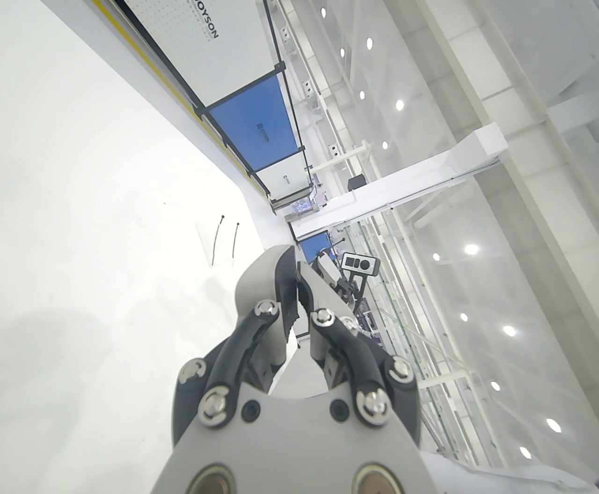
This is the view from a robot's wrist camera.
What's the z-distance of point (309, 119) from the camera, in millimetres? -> Approximately 5109mm.
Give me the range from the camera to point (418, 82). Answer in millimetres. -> Approximately 3293mm.
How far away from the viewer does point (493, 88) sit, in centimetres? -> Approximately 245.8cm.
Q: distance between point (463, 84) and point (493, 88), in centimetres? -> Approximately 35.2cm.
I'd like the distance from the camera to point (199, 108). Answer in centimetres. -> Approximately 189.3cm.
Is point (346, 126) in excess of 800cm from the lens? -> No.
